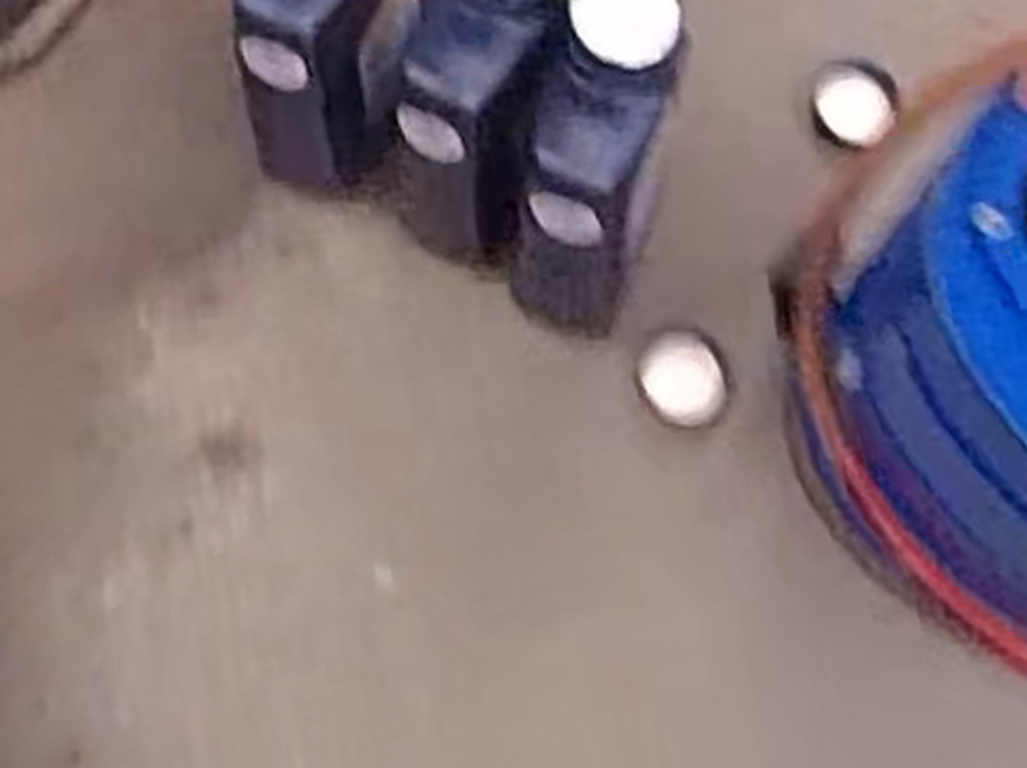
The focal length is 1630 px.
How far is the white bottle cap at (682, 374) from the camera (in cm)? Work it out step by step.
Edge pixels: (682, 328), (683, 432)
True span ~ 5.5 cm
Span in the image = sqrt((683 - 682)**2 + (432 - 328)**2) = 104 px
Distance = focal length * true span / span in the image = 1630 * 5.5 / 104 = 86.2 cm
